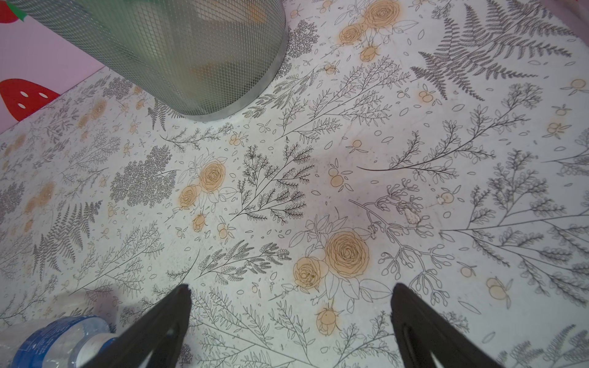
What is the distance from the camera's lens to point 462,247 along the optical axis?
0.542ft

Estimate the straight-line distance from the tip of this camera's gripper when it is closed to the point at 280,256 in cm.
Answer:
11.7

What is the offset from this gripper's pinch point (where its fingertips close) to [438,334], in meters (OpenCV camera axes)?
(0.047, -0.004, -0.029)

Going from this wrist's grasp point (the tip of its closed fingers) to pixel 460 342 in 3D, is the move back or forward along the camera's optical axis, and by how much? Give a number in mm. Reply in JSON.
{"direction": "back", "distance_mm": 33}

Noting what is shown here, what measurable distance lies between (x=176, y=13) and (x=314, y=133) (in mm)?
160

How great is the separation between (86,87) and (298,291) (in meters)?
0.59

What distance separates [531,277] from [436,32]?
0.747 feet

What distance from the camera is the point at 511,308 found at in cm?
14.7

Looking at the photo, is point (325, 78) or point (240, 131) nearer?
point (325, 78)

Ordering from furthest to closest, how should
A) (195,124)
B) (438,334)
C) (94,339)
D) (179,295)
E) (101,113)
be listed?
(101,113) → (195,124) → (94,339) → (179,295) → (438,334)

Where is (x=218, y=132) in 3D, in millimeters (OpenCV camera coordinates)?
(-100, -62, 285)

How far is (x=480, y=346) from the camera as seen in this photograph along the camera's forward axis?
0.481ft

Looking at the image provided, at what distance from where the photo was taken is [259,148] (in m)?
0.26

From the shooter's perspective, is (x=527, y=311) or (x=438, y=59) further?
(x=438, y=59)

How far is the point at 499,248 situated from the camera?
0.518 ft

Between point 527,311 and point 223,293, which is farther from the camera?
point 223,293

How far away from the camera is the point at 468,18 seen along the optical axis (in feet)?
0.71

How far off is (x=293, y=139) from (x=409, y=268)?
165mm

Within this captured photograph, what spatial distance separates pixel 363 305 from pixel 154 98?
416mm

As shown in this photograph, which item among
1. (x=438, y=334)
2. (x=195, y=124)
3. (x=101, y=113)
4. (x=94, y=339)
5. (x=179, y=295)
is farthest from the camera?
(x=101, y=113)

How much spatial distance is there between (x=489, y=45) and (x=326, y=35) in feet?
0.57

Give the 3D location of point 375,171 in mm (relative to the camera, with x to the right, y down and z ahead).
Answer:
(84, -8, 203)

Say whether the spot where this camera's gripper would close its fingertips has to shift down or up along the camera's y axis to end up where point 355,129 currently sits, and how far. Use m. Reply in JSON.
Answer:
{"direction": "up", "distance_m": 0.102}

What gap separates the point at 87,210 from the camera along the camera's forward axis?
330mm

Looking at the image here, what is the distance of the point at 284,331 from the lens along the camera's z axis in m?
0.19

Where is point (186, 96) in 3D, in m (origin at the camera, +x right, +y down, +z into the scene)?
(-0.119, -0.089, 0.235)

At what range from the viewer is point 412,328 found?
0.08 m
